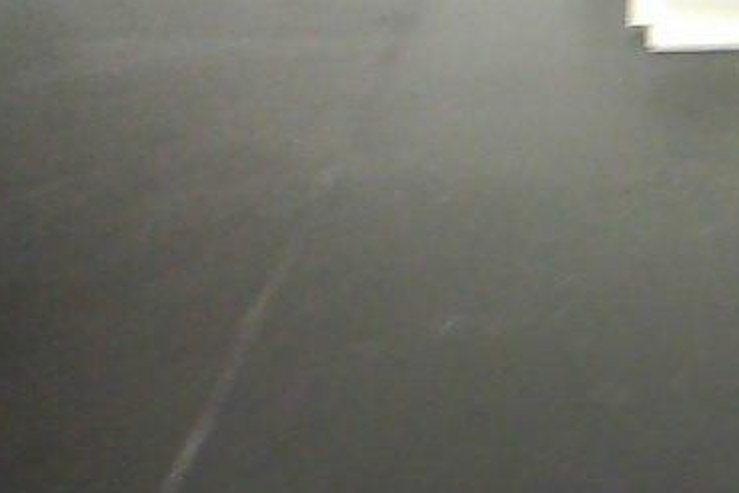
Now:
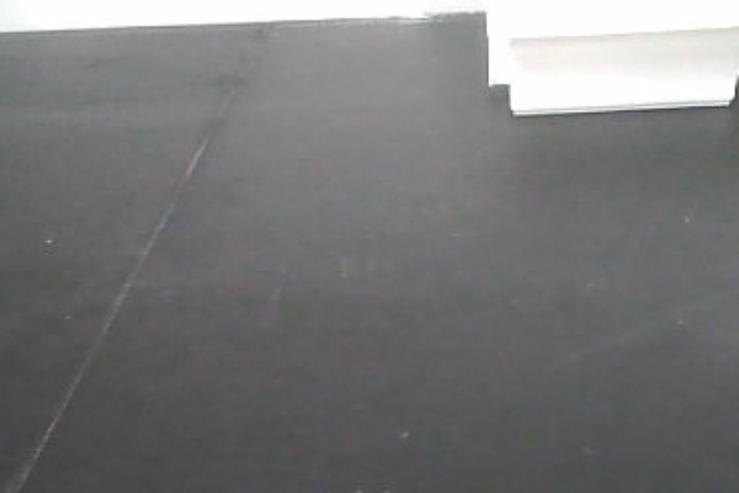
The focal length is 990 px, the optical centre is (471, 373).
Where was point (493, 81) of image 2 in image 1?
[637, 21]
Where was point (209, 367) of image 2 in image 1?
[402, 227]
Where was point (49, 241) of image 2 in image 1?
[260, 135]
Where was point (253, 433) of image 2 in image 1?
[442, 272]
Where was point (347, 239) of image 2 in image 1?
[509, 141]
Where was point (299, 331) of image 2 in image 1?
[473, 205]
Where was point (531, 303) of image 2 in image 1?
[669, 192]
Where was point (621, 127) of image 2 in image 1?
out of view
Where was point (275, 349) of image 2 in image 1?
[454, 217]
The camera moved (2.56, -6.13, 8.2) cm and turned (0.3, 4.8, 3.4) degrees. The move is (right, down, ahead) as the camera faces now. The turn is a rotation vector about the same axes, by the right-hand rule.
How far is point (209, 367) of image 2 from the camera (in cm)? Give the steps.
In image 1: (402, 227)
Lens distortion: small
Corrected for the turn = (402, 227) rotated by (-0.3, -4.8, -3.4) degrees = (310, 238)
Disparity in y = 238 - 367 = -129 px
Pixels from centre = 238 - 373 = -135 px
Depth = (focal length * move down - pixels from centre * move ahead) / disparity = (990 * (-6.13) - (-135) * 8.2) / (-129) = (-6068.7 - (-1107)) / (-129) = -4961.7 / (-129) = 38.5 cm
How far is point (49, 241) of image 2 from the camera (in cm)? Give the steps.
In image 1: (260, 135)
Lens distortion: small
Corrected for the turn = (260, 135) rotated by (-0.3, -4.8, -3.4) degrees = (158, 151)
Disparity in x = 158 - 49 = 109 px
Pixels from centre = 158 - 471 = -313 px
Depth = (focal length * move right - pixels from centre * move ahead) / disparity = (990 * 2.56 - (-313) * 8.2) / 109 = (2534.4 - (-2566.6)) / 109 = 5101 / 109 = 46.8 cm
